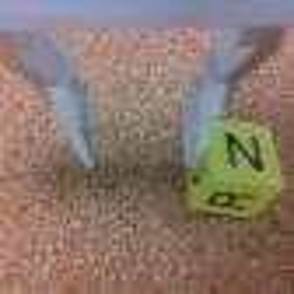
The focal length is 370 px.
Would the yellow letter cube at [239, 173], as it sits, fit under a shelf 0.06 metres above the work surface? Yes.
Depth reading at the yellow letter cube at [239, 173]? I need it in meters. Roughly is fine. 0.16
